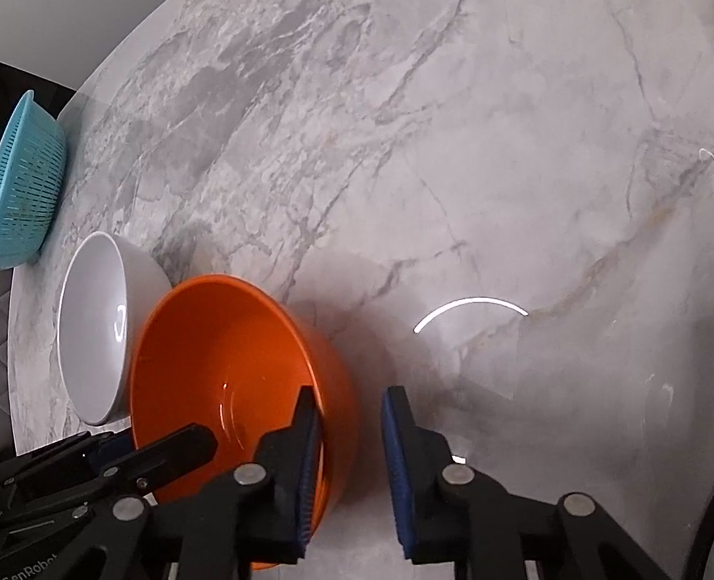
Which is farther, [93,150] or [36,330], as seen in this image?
[36,330]

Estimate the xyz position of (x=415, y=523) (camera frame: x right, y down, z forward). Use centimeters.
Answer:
(1.2, 4.6, 6.9)

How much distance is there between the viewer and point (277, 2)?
22.5cm

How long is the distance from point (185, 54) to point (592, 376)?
0.36 metres

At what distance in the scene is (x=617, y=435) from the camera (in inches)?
4.24

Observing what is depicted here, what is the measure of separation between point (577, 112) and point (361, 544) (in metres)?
0.20

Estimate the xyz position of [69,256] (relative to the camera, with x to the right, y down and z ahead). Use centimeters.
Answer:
(-29.8, -3.6, 34.0)

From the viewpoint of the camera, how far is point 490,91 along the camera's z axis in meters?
0.14

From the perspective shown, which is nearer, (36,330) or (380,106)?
(380,106)

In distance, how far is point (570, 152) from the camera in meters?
0.13

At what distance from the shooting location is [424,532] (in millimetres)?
67

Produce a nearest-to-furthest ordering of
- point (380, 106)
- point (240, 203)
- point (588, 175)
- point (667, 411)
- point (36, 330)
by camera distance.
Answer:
1. point (667, 411)
2. point (588, 175)
3. point (380, 106)
4. point (240, 203)
5. point (36, 330)

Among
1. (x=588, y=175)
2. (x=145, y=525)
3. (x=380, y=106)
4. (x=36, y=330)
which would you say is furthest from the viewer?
(x=36, y=330)

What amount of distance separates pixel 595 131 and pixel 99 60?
3.974 ft

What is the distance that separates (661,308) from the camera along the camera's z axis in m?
0.11

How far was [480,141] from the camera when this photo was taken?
0.476ft

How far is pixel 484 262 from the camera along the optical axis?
140mm

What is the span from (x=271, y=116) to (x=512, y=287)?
6.18 inches

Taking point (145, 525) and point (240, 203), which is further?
point (240, 203)

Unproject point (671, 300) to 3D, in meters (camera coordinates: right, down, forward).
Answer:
(0.105, 0.003, 0.104)

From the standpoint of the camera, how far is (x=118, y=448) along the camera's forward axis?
15.7cm

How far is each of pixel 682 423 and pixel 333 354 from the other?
0.13 meters

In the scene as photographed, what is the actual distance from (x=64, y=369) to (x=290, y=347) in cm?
16.7
